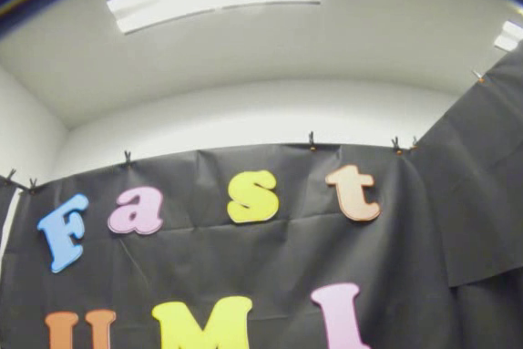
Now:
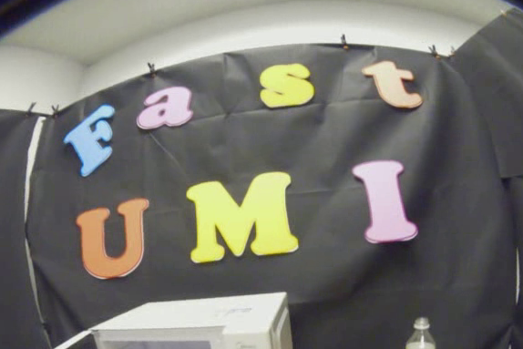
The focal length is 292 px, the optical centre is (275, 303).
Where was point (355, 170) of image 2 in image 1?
[314, 295]
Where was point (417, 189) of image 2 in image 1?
[372, 308]
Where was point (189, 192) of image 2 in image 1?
[155, 310]
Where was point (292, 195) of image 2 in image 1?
[252, 321]
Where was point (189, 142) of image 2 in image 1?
[156, 256]
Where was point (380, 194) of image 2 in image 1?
[336, 319]
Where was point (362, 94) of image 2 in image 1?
[323, 207]
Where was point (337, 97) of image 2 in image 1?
[300, 211]
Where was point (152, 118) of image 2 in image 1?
[123, 221]
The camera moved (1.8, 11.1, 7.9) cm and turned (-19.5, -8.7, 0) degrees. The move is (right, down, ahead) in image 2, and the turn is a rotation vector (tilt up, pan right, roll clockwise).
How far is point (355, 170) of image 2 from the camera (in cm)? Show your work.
In image 1: (314, 295)
Lens distortion: too large to triangulate
Depth ≈ 76.2 cm
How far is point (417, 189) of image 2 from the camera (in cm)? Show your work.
In image 1: (372, 308)
Lens distortion: too large to triangulate
Depth ≈ 72.0 cm
